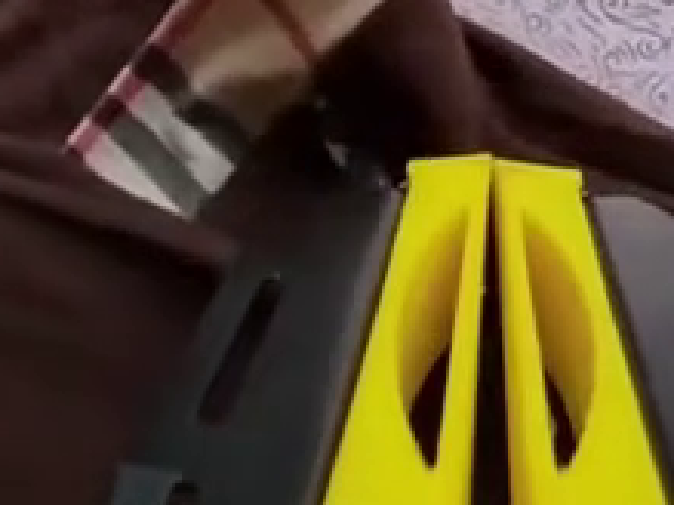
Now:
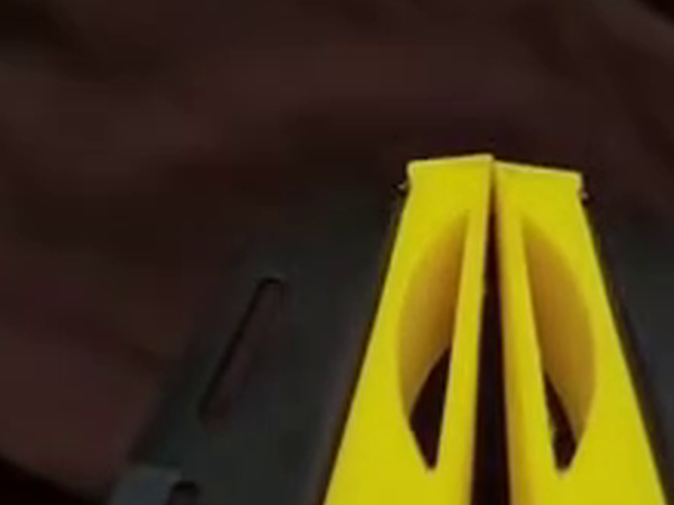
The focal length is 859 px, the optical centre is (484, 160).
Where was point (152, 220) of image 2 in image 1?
out of view
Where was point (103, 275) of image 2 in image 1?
out of view
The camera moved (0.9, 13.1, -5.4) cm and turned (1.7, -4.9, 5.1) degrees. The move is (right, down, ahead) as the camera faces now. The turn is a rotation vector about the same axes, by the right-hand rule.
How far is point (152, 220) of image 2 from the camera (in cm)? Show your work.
Same point in image 1: out of view, so can't triangulate
Depth by eye ≈ 23.8 cm
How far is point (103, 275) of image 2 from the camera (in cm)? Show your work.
Same point in image 1: out of view, so can't triangulate
Depth by eye ≈ 23.9 cm
